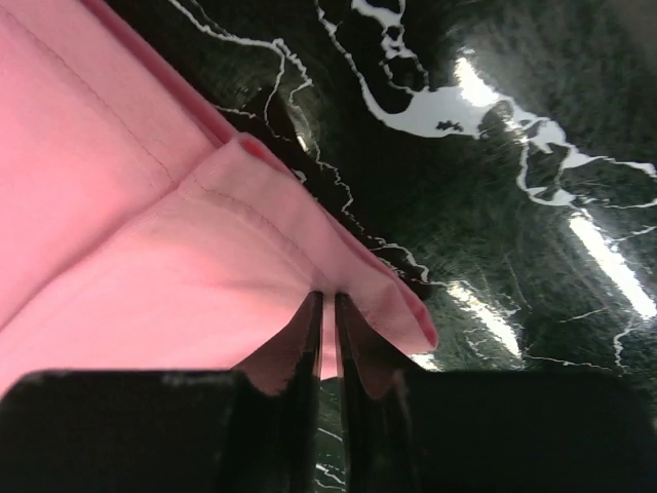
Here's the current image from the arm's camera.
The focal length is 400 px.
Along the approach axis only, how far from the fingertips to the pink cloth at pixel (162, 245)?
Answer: Approximately 0.8 cm.
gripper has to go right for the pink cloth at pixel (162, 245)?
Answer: No.
